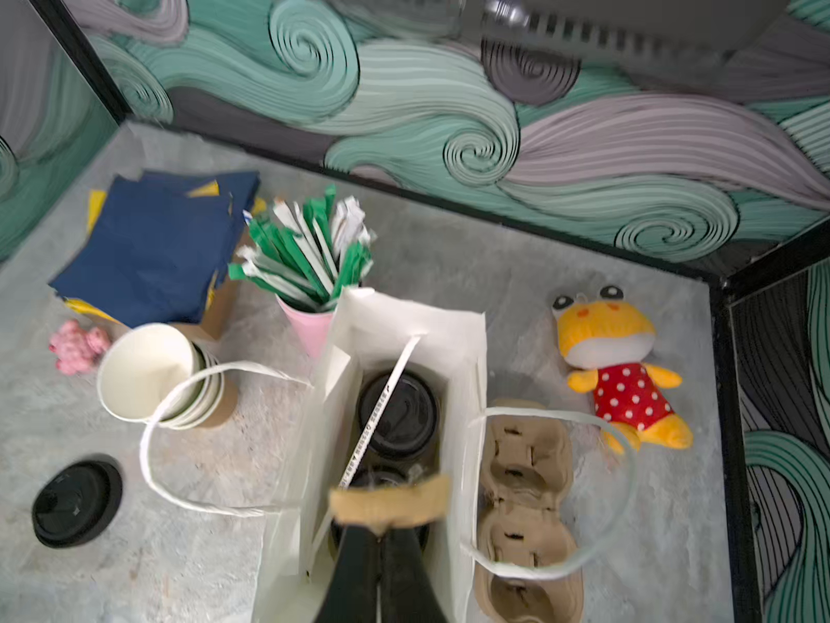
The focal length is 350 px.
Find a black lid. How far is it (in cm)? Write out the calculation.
Position in the image: (74, 509)
Opposite edges: (52, 479), (103, 529)
Apparent size = sqrt((103 - 52)^2 + (529 - 479)^2) = 71 px
Actual size ≈ 8.5 cm
Distance from the camera = focal length * actual size / apparent size = 350 * 8.5 / 71 = 41.9 cm
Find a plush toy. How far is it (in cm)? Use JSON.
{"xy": [607, 336], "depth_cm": 45.3}
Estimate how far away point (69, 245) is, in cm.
58.9
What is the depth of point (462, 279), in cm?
57.3
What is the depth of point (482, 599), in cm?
35.4
